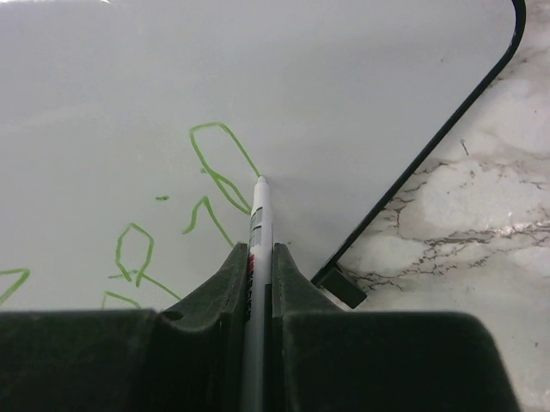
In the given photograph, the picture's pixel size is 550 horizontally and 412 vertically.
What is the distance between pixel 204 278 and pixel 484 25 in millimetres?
203

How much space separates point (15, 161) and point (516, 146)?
26.3 centimetres

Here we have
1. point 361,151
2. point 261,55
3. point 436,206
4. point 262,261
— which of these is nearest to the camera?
point 262,261

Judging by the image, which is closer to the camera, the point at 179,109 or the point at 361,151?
the point at 179,109

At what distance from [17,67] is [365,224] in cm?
18.8

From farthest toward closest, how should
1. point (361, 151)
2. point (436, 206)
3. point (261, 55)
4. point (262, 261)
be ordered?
point (436, 206) > point (361, 151) > point (261, 55) > point (262, 261)

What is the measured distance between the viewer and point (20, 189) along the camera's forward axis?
5.96 inches

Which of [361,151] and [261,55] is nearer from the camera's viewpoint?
[261,55]

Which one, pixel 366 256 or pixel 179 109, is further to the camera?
pixel 366 256

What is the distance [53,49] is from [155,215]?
0.082 metres

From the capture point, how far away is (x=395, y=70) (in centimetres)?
17.2

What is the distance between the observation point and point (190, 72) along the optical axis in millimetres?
149

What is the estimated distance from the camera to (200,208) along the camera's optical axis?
175 millimetres

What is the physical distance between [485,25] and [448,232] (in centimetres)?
11.6

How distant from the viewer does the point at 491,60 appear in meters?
0.183

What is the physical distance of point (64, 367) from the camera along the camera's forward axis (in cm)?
3.1

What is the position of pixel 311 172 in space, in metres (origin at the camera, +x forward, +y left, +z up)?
(0.182, -0.018, 0.019)

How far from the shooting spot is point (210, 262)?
0.620 feet

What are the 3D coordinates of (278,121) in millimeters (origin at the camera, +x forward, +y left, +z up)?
(167, 0, 43)

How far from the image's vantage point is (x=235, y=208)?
179 millimetres

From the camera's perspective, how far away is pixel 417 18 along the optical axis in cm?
16.4

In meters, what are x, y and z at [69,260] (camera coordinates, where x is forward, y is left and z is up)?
(0.169, 0.106, -0.027)

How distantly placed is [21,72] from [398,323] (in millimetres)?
169
